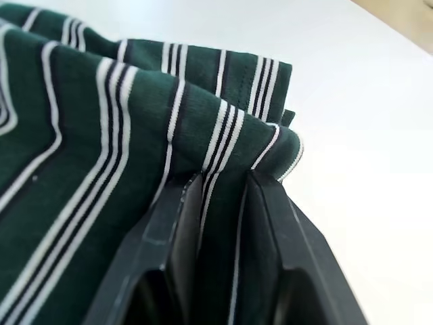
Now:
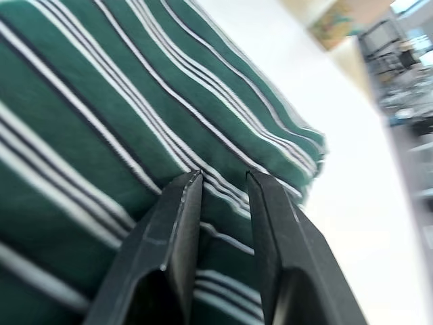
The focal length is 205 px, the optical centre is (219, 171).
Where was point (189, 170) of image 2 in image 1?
moved
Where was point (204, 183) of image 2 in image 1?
moved
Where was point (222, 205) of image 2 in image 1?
moved
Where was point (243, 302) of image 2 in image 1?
moved
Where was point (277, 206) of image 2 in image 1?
on the gripper
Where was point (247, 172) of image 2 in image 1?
on the gripper
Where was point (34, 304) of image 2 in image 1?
on the gripper
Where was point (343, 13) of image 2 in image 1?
out of view
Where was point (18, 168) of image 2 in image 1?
out of view
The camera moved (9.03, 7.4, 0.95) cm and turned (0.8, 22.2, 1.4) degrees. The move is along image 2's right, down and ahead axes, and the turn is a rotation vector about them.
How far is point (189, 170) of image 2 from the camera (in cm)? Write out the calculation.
Same point in image 1: it moved, so can't triangulate
Depth ≈ 9.7 cm
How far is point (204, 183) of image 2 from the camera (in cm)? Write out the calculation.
Same point in image 1: it moved, so can't triangulate
Depth ≈ 9.8 cm
